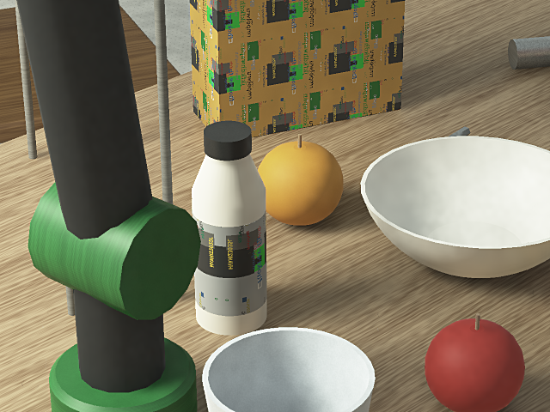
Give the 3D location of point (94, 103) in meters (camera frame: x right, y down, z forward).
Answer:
(-0.093, -0.053, 0.836)

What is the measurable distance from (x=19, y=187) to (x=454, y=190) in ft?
1.083

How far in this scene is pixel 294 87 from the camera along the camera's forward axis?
1296 millimetres

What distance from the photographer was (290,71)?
1.288 metres

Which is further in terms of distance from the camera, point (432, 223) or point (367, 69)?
point (367, 69)

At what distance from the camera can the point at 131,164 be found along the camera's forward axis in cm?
86.9

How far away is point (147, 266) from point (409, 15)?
0.700m

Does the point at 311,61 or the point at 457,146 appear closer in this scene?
the point at 457,146

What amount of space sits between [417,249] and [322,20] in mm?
273

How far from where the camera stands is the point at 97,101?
836mm

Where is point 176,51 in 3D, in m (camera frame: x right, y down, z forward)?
(-0.219, -0.345, 3.585)

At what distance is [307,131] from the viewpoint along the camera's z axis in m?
1.312

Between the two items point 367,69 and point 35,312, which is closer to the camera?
point 35,312

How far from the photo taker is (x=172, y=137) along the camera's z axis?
130.4cm

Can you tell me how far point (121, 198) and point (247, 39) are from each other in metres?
0.409

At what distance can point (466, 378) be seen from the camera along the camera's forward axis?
0.945 meters

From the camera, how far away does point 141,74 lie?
7.790 ft
